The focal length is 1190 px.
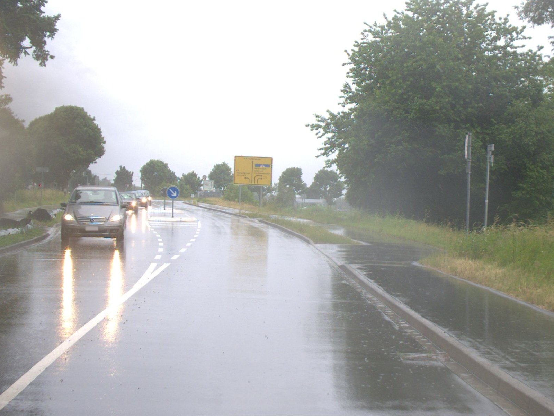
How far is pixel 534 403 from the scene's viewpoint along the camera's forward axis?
8.51 meters

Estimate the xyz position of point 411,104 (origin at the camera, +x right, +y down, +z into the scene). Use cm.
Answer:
(746, -572, 6577)

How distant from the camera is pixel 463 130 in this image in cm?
6574

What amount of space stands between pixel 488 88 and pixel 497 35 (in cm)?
515

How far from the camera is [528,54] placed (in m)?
67.7

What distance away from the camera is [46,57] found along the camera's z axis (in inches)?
1506

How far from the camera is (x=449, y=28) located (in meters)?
69.1

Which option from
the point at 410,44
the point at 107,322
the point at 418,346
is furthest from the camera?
the point at 410,44

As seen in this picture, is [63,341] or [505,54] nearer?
[63,341]

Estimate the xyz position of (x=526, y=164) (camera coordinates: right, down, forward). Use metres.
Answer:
(13.84, -2.37, 65.80)

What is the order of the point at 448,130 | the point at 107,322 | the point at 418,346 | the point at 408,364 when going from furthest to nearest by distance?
the point at 448,130 → the point at 107,322 → the point at 418,346 → the point at 408,364

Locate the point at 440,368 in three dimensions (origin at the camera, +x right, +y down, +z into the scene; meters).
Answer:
(1.54, 1.50, 11.18)

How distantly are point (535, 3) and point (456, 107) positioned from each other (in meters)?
22.3

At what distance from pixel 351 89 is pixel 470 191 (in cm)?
964

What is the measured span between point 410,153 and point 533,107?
23.8 ft

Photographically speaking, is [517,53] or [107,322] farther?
[517,53]

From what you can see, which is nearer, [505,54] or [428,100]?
[428,100]

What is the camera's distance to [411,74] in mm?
66454

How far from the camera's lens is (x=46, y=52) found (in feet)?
126

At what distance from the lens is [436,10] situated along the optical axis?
67.4 metres

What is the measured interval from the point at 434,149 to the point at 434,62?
465cm

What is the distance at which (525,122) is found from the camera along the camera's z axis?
6600 centimetres

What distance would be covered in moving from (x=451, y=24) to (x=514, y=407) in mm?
59921
